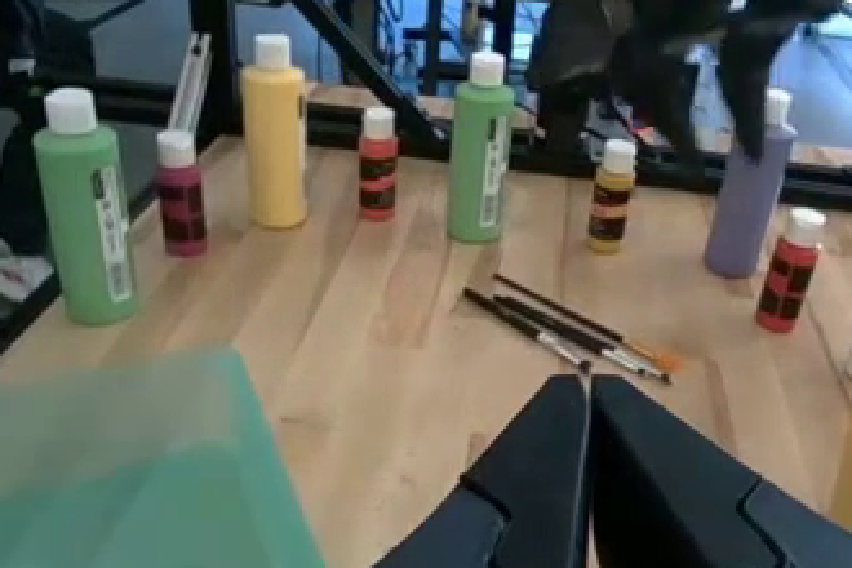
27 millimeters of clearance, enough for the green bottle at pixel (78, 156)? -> No
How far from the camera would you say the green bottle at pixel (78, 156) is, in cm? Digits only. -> 53.3
